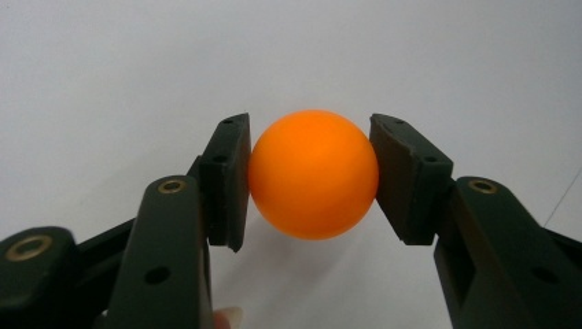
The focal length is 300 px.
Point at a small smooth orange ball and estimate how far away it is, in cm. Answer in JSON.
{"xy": [312, 162], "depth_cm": 9.5}
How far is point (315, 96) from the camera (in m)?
0.168
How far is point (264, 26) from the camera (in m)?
0.183
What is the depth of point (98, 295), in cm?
6.7
